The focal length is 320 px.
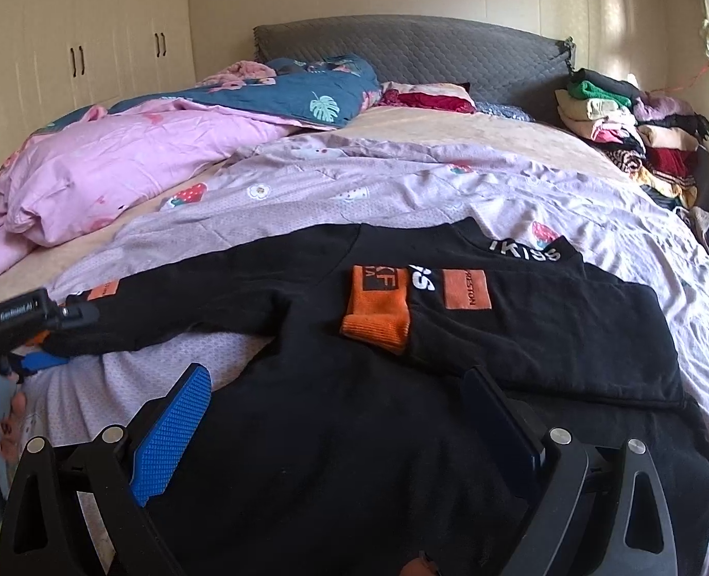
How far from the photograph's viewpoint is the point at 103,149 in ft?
1.371

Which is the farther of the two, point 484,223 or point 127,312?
point 484,223

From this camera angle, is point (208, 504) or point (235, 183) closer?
point (208, 504)

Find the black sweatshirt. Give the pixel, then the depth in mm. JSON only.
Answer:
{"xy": [391, 406], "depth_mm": 188}

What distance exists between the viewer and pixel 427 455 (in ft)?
0.515

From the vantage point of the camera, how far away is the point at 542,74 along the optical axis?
1.350 m

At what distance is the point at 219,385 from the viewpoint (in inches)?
8.03

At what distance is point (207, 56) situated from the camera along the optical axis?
189.1 centimetres

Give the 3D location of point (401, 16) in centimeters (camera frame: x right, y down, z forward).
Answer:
(33.7, -174.7, 146.8)

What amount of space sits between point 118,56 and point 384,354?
252.9 centimetres

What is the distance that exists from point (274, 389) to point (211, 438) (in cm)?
5.3

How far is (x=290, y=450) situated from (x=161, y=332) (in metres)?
0.146

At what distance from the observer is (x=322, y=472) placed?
0.494 feet

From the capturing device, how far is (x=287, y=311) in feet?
0.751

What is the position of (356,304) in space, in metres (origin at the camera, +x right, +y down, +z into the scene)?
(0.002, 0.014, 0.260)

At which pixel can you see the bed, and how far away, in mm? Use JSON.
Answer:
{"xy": [391, 190], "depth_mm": 458}

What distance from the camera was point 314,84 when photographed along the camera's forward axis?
0.877 metres

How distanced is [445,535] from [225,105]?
922 mm

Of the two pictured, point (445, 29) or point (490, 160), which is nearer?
point (490, 160)
